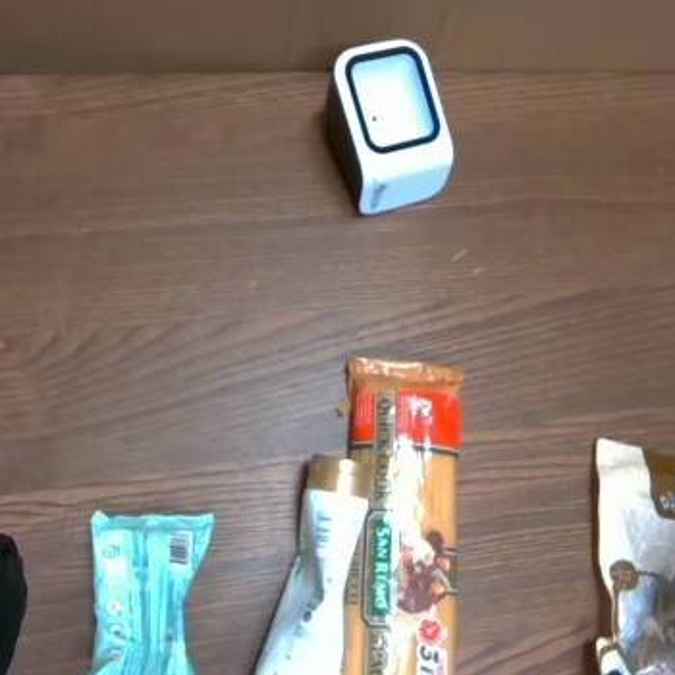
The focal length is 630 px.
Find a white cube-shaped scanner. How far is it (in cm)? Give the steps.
Pixel: (388, 134)
Endpoints: (363, 47), (407, 202)
Size in pixels = √((407 - 363)² + (202 - 47)²) = 161 px
Real size ≈ 13.7 cm
Distance from the camera = focal length · real size / size in pixels = 630 · 13.7 / 161 = 53.6 cm
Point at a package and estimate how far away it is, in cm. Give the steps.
Pixel: (405, 392)
Endpoints: (365, 526), (456, 528)
Size in pixels = √((456 - 365)² + (528 - 526)²) = 91 px
Real size ≈ 7.2 cm
Distance from the camera = focal length · real size / size in pixels = 630 · 7.2 / 91 = 49.8 cm
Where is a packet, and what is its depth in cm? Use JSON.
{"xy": [149, 548], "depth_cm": 43.4}
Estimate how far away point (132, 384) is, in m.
0.498
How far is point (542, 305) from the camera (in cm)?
58.5
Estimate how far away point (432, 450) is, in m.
0.492
